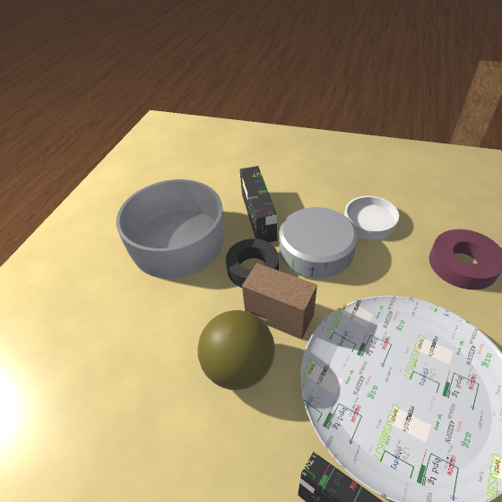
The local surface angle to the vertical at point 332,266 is 0°.
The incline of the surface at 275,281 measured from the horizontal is 0°.
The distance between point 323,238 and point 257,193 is 9.9 cm.
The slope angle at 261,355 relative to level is 56°.
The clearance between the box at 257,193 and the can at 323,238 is 0.6 cm.
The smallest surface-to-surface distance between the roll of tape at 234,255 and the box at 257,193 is 0.8 cm.
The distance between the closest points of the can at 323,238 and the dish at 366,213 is 1.1 cm.
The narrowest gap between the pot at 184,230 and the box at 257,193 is 3.3 cm.
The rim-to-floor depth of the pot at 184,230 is 4.5 cm.
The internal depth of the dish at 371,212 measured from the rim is 1.1 cm.
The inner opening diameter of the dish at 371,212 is 5.8 cm.
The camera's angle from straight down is 43°.
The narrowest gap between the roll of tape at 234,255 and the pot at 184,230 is 1.4 cm.
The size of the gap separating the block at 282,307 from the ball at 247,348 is 1.8 cm.
